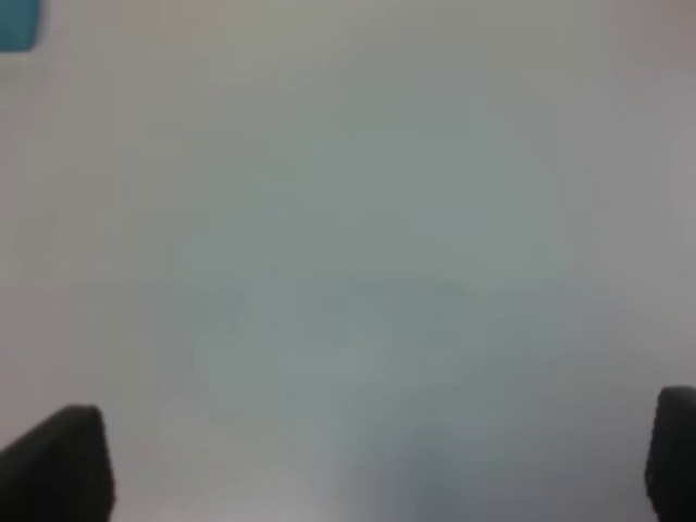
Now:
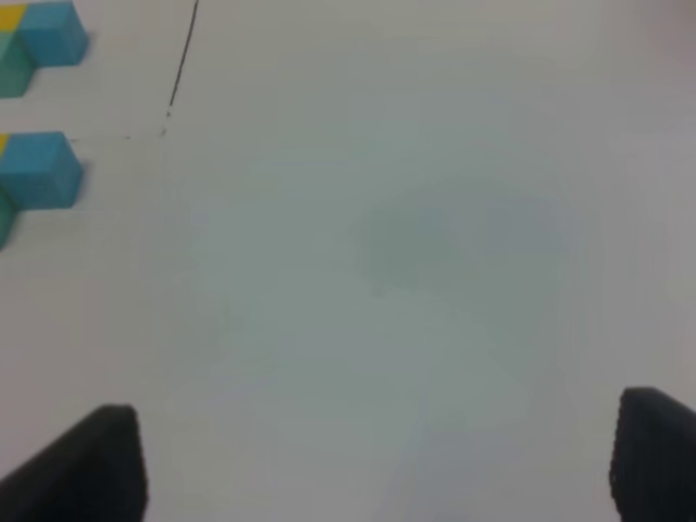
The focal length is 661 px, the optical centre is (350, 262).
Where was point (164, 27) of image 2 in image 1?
out of view
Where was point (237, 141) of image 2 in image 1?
out of view
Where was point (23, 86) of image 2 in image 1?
out of view
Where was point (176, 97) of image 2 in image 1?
out of view
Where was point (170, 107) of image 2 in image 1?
out of view
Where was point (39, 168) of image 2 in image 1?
out of view
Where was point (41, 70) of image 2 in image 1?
out of view
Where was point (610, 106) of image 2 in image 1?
out of view
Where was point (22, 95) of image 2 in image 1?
out of view
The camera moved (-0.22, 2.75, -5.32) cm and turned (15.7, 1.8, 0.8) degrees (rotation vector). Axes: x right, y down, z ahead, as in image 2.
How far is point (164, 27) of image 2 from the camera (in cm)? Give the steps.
In image 1: out of view, so can't triangulate
Depth ≈ 53.5 cm
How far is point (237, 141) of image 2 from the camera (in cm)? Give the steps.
In image 1: out of view, so can't triangulate
Depth ≈ 45.4 cm
